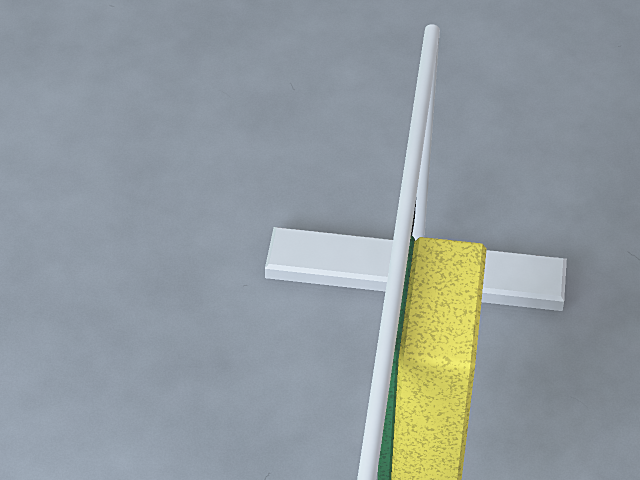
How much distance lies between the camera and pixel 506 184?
955mm

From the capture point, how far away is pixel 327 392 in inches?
33.87

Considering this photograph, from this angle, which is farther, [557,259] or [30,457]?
[557,259]

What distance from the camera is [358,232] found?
36.65 inches

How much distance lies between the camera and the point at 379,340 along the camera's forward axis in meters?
0.656

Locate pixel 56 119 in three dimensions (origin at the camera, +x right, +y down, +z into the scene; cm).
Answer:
(-15.5, -7.1, 98.8)

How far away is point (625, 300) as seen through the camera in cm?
90.0

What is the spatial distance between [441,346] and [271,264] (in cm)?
24.7

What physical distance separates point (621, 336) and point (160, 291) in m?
0.246

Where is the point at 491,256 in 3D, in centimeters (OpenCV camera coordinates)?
(9.2, 0.9, 90.4)

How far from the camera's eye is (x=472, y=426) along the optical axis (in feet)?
2.778

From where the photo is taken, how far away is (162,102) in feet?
3.272

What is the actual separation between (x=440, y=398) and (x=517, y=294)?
219 mm

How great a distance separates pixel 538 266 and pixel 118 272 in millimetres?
227

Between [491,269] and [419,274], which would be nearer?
[419,274]

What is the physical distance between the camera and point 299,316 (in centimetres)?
89.2

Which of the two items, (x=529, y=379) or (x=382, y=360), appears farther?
(x=529, y=379)

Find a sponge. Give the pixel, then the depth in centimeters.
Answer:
[433, 362], 66.3 centimeters
